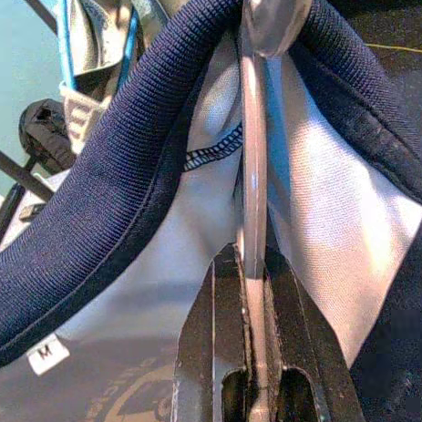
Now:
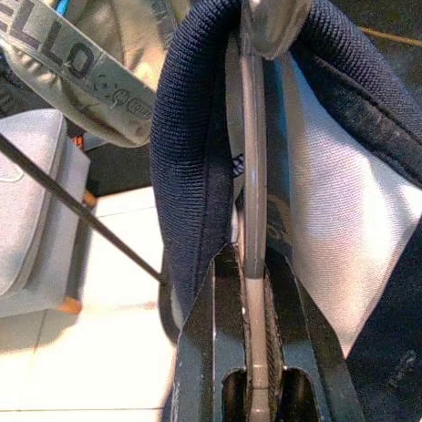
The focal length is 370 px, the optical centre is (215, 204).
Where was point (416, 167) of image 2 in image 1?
moved
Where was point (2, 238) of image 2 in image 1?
hidden
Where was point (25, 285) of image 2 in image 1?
hidden
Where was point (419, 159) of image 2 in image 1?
moved
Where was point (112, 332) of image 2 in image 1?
hidden
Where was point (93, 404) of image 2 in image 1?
out of view
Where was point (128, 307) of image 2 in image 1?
hidden
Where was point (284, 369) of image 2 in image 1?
on the gripper
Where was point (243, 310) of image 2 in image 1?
on the gripper
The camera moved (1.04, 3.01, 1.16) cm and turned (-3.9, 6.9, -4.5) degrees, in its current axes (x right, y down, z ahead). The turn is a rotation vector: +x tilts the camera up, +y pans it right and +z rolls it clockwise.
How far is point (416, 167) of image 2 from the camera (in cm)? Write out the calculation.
Match in image 1: it moved, so can't triangulate
Depth: about 11.0 cm
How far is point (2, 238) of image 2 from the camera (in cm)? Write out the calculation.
Match in image 1: hidden, so can't triangulate
Depth: about 76.9 cm
